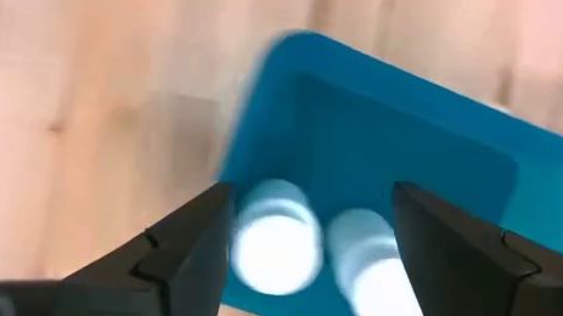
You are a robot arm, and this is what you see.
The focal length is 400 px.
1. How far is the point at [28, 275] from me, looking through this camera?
It's roughly 0.243 m from the lens.
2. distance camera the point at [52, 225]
0.240 m, roughly.
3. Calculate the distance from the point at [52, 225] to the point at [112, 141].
I get 0.063 m.
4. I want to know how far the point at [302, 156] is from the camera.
Its depth is about 0.240 m.
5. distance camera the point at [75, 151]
It's roughly 0.234 m from the lens.
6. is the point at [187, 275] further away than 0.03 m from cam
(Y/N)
Y.
